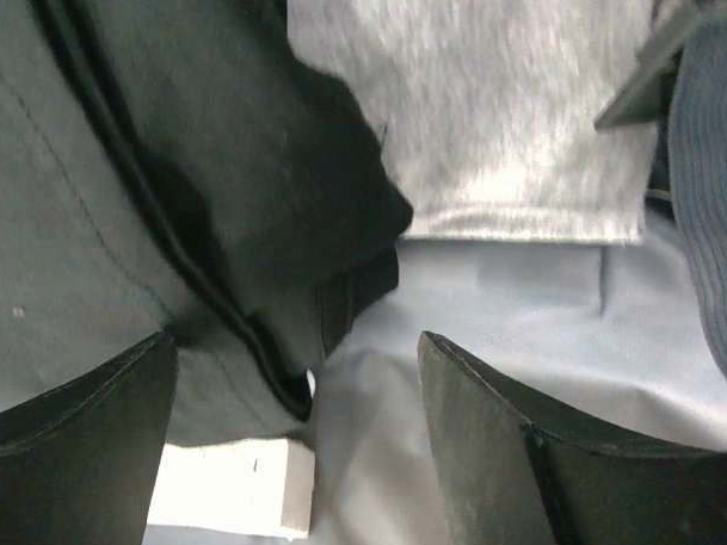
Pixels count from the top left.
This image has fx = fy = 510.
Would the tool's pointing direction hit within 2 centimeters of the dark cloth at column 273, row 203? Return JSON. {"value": false}
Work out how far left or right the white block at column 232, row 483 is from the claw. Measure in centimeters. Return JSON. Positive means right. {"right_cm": -2.0}
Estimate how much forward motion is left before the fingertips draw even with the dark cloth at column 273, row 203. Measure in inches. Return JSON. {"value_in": 0.6}
